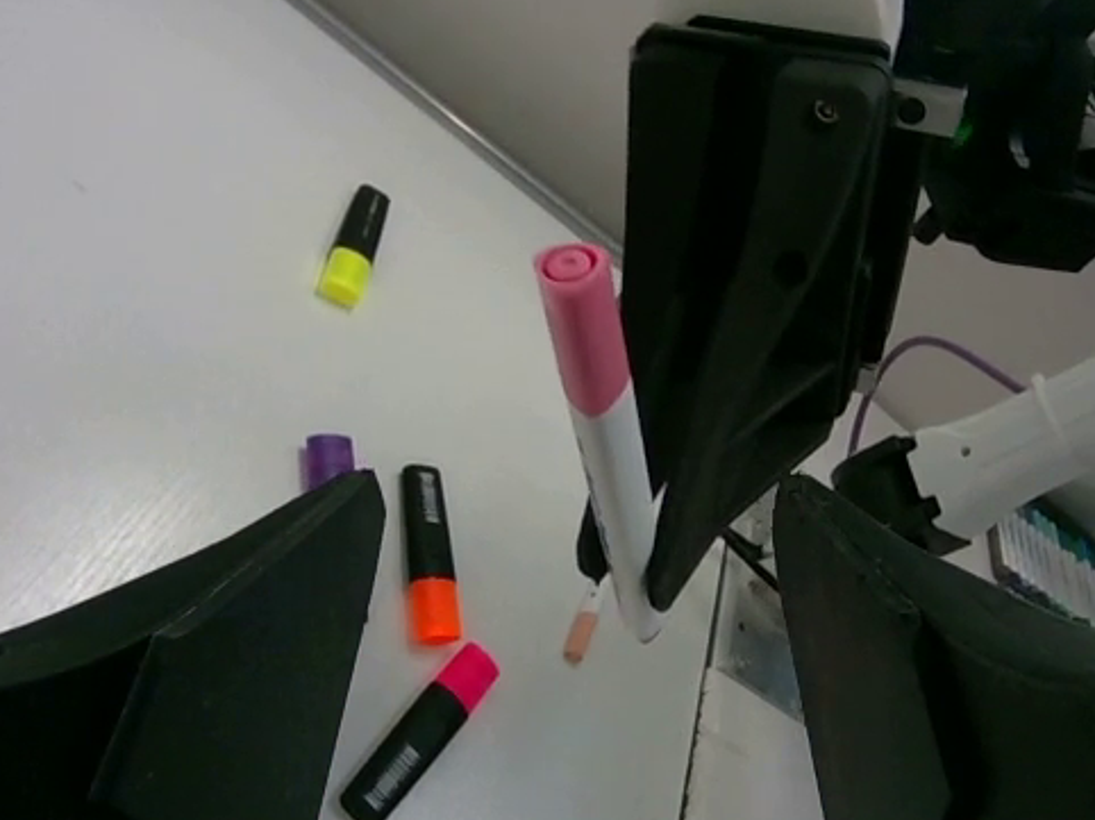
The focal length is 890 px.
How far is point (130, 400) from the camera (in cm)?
44.7
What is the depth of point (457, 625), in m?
0.484
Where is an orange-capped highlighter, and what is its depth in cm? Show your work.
Pixel: (435, 621)
Edges: (425, 467), (437, 644)
Size in the image = √((437 - 425)² + (644 - 467)²) = 177 px
Actual size ≈ 10.3 cm
Depth = focal length × actual size / size in the image = 890 × 10.3 / 177 = 51.8 cm
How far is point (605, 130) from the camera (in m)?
0.802
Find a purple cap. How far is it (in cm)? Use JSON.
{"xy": [330, 455], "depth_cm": 48.5}
